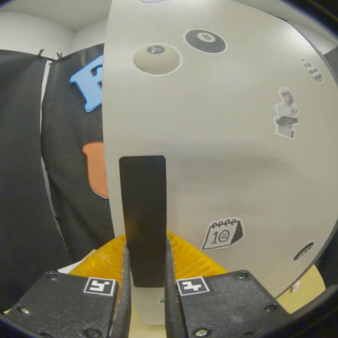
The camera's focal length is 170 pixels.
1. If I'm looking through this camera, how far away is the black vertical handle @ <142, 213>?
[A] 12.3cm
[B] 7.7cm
[A] 12.3cm
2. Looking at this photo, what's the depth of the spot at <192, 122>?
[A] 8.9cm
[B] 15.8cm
[B] 15.8cm
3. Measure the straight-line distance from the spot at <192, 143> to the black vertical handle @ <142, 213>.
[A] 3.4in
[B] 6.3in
[A] 3.4in
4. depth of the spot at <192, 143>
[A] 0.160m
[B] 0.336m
[A] 0.160m
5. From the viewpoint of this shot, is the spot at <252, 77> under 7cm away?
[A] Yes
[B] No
[B] No
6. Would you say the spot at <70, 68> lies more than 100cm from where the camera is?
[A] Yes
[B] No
[B] No
